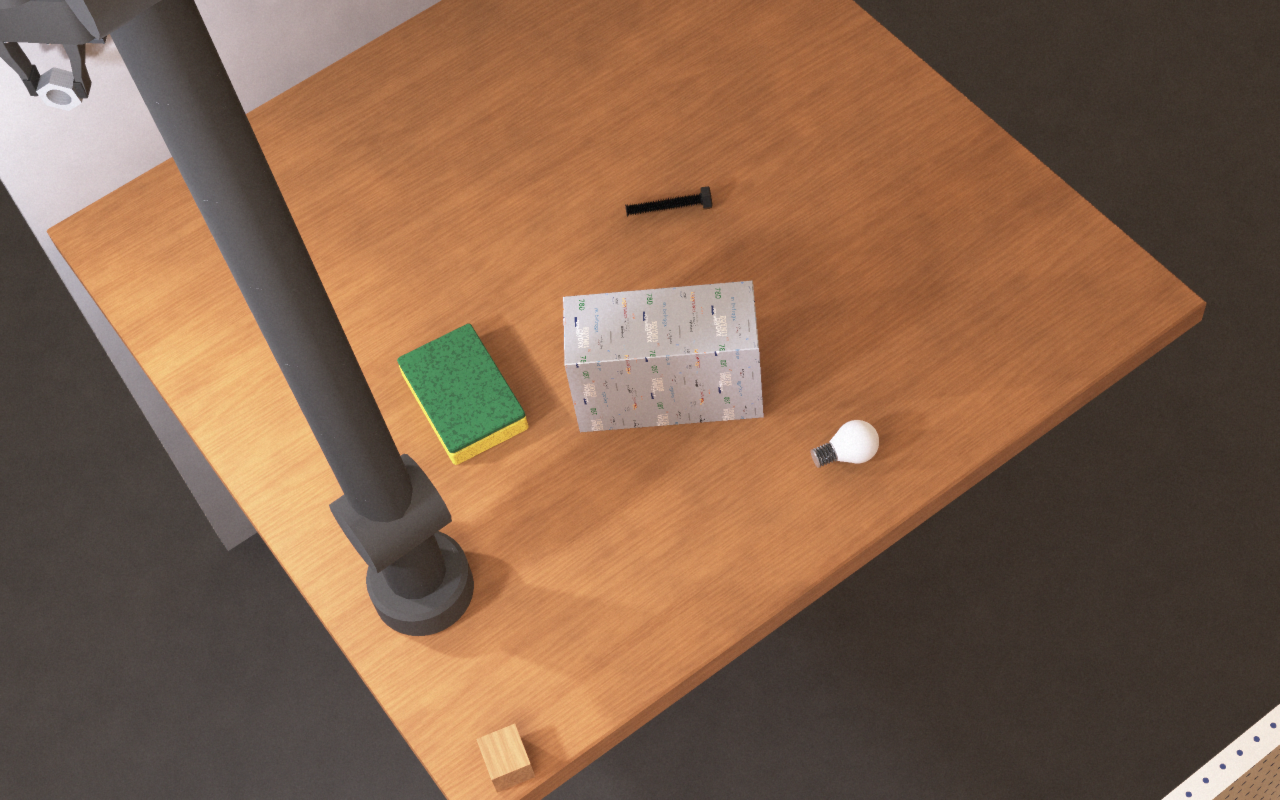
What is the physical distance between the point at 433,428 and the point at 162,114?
0.573m

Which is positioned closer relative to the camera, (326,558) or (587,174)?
(326,558)

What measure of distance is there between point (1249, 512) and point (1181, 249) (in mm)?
385

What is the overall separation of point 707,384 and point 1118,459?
887mm

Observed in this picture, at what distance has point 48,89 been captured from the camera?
4.943 feet

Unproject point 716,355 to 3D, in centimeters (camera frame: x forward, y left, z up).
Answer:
(144.0, -6.0, 3.5)

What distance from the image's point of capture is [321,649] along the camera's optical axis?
215.2cm

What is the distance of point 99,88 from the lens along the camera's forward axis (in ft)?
5.338

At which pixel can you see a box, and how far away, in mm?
[663, 356], 1439 mm

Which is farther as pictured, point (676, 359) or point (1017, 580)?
point (1017, 580)

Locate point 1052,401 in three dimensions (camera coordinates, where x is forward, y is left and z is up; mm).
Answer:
(1505, -339, -1)

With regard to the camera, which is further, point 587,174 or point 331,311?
point 587,174

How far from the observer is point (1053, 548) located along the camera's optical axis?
213.5cm

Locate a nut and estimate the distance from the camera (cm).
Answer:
[58,89], 150.6 cm

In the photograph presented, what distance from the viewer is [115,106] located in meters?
1.652

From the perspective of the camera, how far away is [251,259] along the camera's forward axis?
1094mm

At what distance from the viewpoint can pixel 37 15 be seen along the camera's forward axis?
55.31 inches

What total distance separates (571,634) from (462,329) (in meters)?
0.296

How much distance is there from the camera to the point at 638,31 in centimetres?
176.7
